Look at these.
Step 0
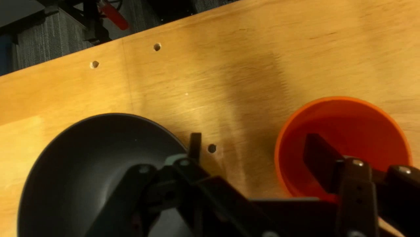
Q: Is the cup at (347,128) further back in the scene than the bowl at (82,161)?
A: No.
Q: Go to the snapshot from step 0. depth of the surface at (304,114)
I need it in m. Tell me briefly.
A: Estimated at 0.179 m.
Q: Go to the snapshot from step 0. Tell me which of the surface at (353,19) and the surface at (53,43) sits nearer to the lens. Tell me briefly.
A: The surface at (353,19), it seems.
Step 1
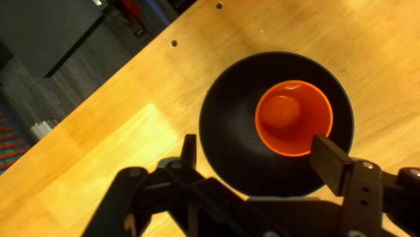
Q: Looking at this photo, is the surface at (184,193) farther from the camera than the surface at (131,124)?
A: No.
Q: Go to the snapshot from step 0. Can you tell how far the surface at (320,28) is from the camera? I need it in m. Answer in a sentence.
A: The depth is 0.252 m.
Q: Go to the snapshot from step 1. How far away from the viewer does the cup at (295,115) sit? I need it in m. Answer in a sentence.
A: The camera is 0.332 m from the cup at (295,115).
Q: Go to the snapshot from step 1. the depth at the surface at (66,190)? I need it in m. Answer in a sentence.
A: Its depth is about 0.411 m.
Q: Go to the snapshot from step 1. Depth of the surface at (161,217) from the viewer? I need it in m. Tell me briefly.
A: Estimated at 0.390 m.
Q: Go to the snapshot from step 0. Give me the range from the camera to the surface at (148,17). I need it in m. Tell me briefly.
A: Maybe 1.098 m.
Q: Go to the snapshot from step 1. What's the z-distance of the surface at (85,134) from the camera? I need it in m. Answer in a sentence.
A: It's roughly 0.393 m from the lens.
